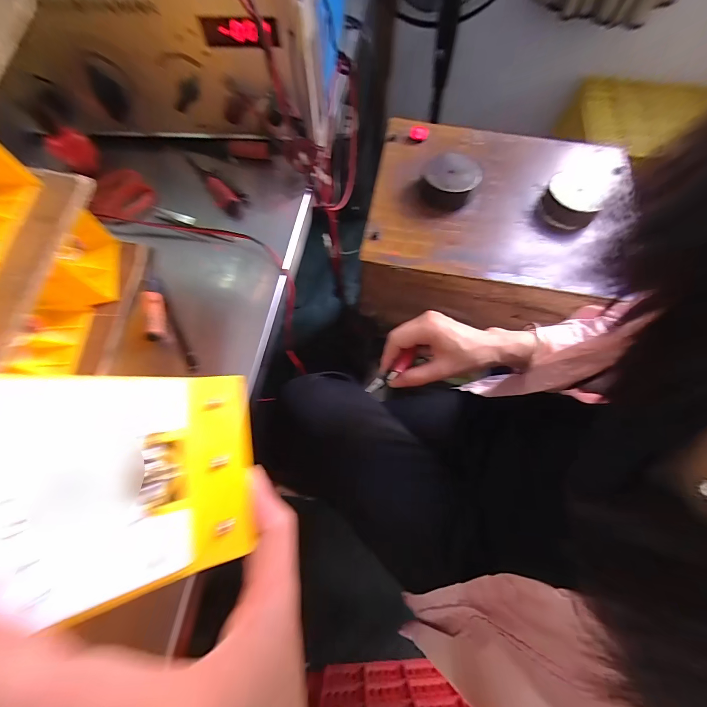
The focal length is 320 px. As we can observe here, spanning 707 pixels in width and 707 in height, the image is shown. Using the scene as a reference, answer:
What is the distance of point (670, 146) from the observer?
1.01 metres

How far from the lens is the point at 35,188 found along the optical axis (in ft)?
0.90

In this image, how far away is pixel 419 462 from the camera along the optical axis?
43.0 centimetres

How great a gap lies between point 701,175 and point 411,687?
5.331ft

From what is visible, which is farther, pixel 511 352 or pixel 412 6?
pixel 412 6

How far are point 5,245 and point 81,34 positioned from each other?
265 millimetres

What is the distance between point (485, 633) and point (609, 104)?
145.6cm

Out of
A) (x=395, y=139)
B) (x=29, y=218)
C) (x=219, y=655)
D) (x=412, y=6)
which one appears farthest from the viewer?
(x=412, y=6)

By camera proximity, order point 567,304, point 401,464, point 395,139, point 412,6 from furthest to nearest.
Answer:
point 412,6 > point 395,139 > point 567,304 > point 401,464

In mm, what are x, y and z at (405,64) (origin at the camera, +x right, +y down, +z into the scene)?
(160, -876, 977)

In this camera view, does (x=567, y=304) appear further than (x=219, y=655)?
Yes

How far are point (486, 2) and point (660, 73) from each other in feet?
2.02

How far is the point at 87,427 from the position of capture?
0.391ft

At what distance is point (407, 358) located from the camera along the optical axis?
1.188 feet

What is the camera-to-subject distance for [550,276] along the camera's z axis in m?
0.49

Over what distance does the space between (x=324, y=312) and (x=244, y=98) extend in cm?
78.1

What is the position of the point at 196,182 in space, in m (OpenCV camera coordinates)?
(-0.198, -0.217, 0.411)

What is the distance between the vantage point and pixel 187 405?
0.15m

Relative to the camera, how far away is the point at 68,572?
0.10 metres

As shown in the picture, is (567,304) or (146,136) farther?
(567,304)

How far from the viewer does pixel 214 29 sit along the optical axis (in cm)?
33.3

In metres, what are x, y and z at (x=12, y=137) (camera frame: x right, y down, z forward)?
(-0.454, -0.289, 0.434)

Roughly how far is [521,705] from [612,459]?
11.10 inches
